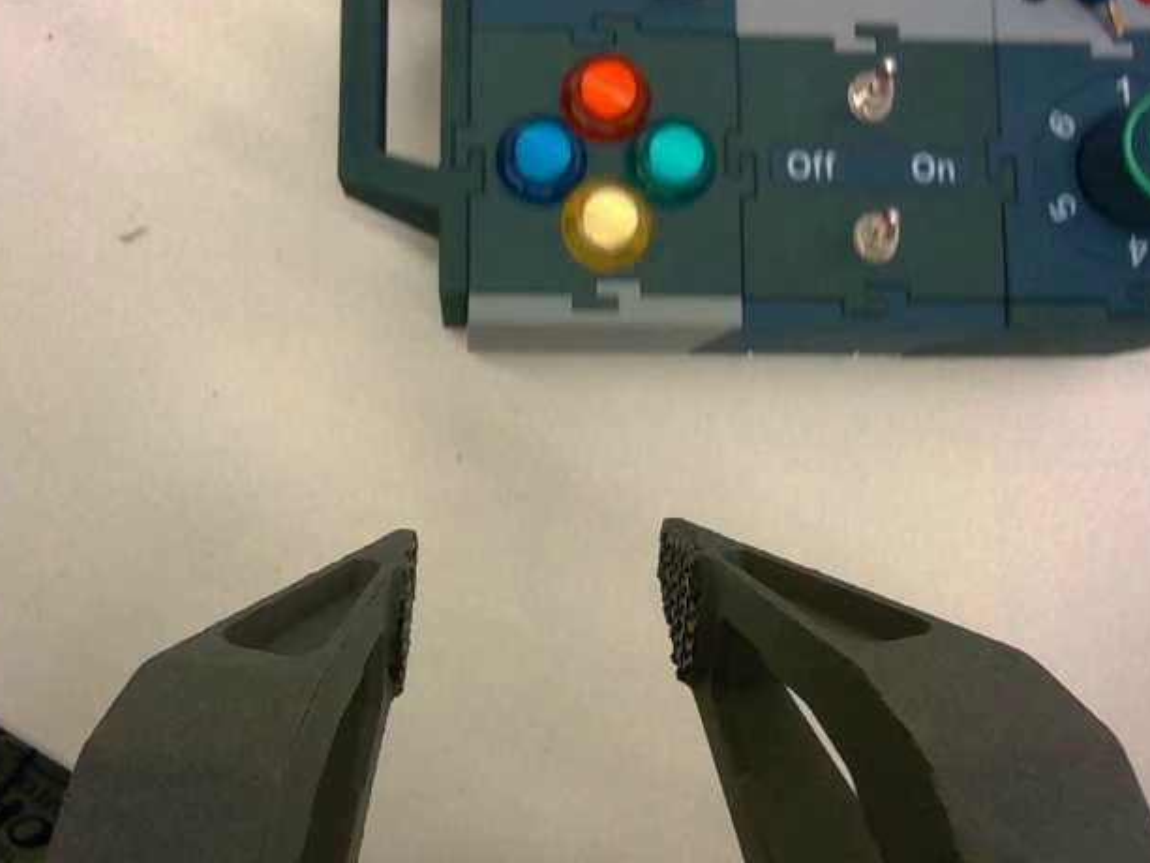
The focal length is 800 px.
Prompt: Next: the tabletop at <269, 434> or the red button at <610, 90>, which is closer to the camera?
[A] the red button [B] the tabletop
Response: A

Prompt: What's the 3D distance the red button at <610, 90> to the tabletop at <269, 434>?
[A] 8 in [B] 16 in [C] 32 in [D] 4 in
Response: A

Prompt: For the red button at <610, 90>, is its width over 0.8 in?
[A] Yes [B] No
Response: A

